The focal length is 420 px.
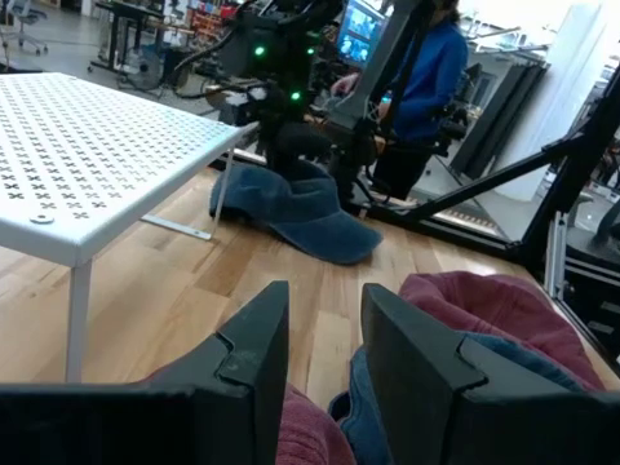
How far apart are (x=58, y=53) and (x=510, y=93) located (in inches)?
168.03

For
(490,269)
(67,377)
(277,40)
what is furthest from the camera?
(490,269)

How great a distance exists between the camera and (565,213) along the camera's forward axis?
0.743m

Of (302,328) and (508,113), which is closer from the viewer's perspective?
(302,328)

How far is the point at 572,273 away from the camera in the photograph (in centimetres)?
78.4

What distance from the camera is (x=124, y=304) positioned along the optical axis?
353 mm

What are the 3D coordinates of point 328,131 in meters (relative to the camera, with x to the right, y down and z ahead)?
(0.031, -0.172, 0.714)

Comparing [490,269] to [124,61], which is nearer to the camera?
[490,269]

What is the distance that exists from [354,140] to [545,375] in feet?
1.602

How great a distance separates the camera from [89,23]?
4.379 m

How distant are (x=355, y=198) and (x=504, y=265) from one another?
0.943ft

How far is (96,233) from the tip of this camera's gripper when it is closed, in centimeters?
12.4

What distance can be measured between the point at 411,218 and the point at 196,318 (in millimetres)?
510

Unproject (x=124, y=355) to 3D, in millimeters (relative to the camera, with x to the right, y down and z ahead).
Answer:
(-137, 91, 300)

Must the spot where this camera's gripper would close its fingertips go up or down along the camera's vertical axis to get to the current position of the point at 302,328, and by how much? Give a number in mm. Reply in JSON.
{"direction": "down", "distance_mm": 72}

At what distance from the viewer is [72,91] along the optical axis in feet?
1.291

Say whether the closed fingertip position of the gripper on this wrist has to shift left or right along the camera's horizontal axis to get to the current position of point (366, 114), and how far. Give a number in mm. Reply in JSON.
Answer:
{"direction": "right", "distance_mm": 86}

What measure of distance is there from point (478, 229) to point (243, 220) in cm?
50.1

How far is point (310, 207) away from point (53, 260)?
1.391 ft

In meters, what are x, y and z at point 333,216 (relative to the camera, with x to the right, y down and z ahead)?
(0.033, -0.022, 0.592)

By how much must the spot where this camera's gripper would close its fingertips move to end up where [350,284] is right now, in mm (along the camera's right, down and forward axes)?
(44, 43, 403)

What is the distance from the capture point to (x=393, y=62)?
0.690m

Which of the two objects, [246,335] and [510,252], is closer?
[246,335]

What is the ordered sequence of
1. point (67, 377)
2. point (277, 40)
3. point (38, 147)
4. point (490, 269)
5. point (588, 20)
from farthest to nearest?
point (588, 20) → point (490, 269) → point (277, 40) → point (38, 147) → point (67, 377)

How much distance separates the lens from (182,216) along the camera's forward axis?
0.538 meters

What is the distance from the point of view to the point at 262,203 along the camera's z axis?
1.819 feet

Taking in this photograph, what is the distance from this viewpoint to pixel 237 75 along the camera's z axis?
510 mm
